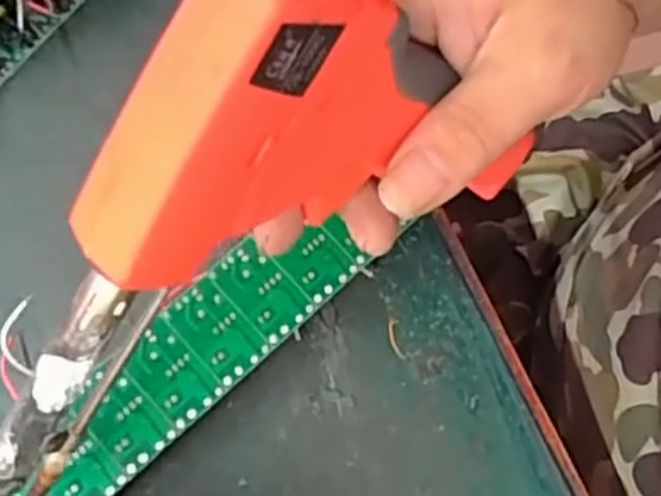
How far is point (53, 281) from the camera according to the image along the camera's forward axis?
12.35 inches

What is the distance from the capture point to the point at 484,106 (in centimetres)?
21.8

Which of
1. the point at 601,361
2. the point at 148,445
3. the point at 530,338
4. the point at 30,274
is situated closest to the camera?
the point at 148,445

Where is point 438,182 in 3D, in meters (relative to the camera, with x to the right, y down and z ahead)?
(0.030, -0.018, 0.223)

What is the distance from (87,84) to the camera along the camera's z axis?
13.17 inches

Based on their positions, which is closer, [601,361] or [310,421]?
[310,421]

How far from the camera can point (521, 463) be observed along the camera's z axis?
0.290 m

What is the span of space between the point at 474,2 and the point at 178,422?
0.168 m

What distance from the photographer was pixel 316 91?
0.191m

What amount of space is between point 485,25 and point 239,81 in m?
0.085

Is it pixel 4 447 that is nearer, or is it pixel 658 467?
pixel 4 447

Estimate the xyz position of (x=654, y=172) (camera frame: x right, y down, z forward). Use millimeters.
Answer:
(161, -37, 391)

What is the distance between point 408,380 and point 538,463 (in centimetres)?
5.4

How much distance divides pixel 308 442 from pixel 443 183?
0.118 metres

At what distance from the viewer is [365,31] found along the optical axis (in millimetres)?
188

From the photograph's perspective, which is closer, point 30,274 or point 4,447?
point 4,447

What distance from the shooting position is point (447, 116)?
0.726 ft

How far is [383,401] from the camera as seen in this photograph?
0.298 meters

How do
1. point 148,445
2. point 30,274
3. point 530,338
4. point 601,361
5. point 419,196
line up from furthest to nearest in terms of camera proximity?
1. point 530,338
2. point 601,361
3. point 30,274
4. point 148,445
5. point 419,196

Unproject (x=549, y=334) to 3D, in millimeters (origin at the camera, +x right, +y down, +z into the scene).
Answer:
(111, 44, 408)

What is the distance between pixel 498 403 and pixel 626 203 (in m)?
0.153

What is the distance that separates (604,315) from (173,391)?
0.188m

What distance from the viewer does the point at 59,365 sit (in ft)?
0.715
